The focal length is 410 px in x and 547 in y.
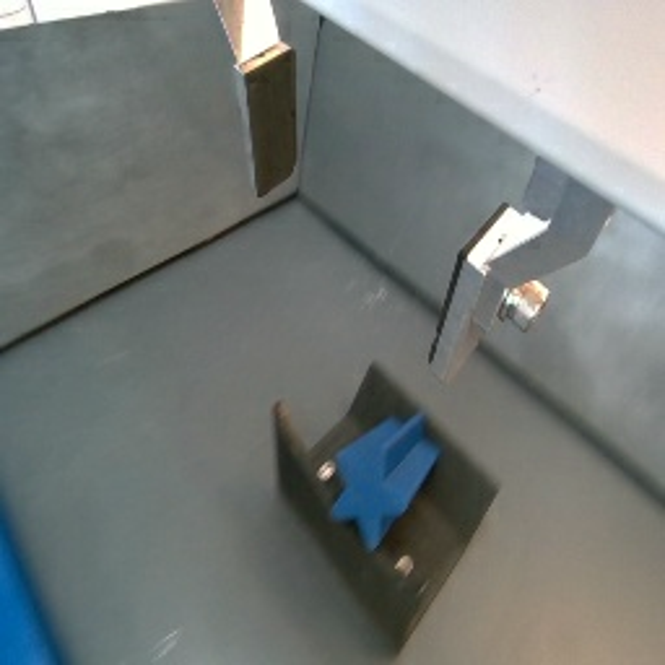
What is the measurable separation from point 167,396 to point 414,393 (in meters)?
0.221

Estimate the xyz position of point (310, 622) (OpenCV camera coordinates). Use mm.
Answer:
(-9, 139, 261)

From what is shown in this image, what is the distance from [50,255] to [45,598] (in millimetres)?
248

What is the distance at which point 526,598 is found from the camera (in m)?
0.275

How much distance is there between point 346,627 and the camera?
0.854 feet

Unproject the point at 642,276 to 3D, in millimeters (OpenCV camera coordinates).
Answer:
(274, -38, 346)

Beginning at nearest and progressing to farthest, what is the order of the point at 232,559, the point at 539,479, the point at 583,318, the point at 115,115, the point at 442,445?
the point at 232,559, the point at 442,445, the point at 539,479, the point at 583,318, the point at 115,115

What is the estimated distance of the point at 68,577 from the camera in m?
0.268

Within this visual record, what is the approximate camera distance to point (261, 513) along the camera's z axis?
0.988ft

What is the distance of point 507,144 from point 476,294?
1.228 feet

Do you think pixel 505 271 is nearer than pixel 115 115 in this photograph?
Yes

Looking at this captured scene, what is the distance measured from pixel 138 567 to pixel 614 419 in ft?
1.260

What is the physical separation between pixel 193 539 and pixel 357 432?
13.9 cm

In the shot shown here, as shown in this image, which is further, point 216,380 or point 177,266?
point 177,266

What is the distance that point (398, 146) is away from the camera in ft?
1.584

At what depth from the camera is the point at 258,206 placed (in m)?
0.518

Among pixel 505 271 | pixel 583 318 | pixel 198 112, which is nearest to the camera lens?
pixel 505 271

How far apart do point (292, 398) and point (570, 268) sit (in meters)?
0.272

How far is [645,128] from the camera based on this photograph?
57mm

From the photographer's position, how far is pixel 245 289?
445 mm

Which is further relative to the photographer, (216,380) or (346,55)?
(346,55)

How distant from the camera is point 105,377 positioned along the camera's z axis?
366mm

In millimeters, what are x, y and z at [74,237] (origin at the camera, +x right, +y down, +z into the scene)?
(-253, -74, 408)
